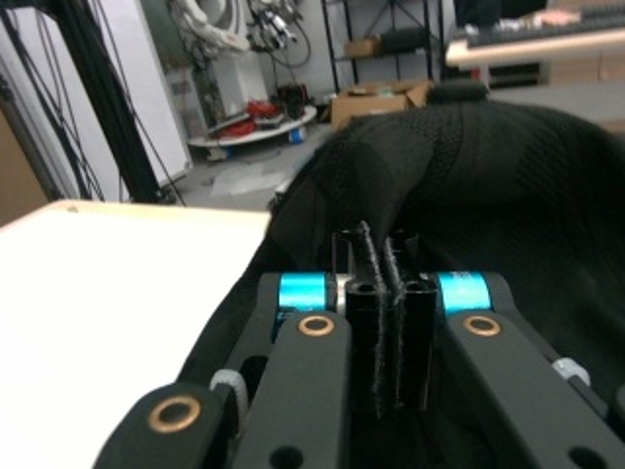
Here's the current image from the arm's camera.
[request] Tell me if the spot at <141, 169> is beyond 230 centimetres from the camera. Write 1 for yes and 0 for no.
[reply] 0
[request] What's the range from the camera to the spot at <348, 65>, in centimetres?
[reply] 332.7 centimetres
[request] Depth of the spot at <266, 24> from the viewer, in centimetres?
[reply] 289.1 centimetres
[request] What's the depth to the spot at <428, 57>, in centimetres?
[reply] 286.0 centimetres
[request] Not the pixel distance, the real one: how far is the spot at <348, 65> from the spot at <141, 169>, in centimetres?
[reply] 234.9 centimetres
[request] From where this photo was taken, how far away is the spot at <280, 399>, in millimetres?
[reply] 55 millimetres
